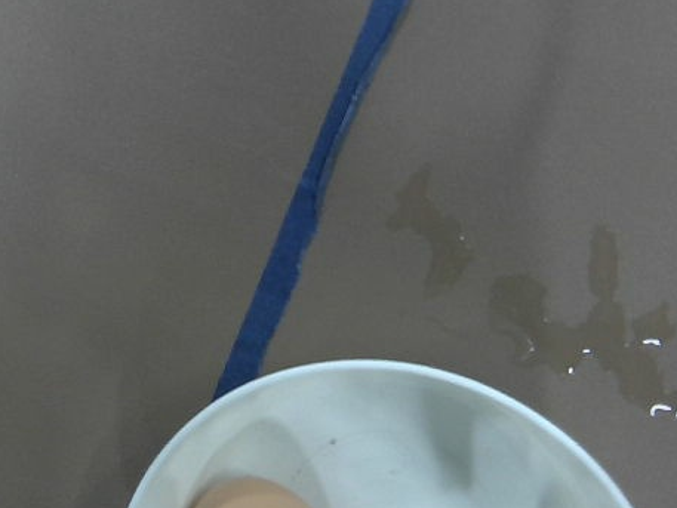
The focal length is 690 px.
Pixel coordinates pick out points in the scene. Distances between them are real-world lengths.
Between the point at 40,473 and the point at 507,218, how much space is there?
159mm

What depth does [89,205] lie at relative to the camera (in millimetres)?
200

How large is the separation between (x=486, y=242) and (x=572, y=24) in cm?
5.9

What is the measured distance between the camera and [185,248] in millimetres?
197

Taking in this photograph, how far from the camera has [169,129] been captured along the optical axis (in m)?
0.195

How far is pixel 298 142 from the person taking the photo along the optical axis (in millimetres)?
190

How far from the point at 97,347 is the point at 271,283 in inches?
2.27

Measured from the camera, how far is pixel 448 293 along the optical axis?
0.188m

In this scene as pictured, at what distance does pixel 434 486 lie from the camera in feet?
0.630

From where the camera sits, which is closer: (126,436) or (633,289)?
(633,289)

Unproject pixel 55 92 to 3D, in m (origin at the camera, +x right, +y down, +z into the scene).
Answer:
(-0.083, -0.048, 0.198)

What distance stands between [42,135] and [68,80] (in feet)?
0.060

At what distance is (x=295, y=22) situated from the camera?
0.615ft

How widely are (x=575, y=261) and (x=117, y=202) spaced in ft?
0.421

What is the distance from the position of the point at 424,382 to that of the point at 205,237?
2.88 inches

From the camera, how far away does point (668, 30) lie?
0.575 ft

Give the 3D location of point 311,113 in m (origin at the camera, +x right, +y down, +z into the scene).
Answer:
(-0.007, -0.039, 0.189)

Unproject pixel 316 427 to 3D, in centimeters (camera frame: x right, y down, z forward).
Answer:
(-0.6, 4.8, 19.2)

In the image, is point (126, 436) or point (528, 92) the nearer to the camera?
point (528, 92)

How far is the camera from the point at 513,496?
0.188m
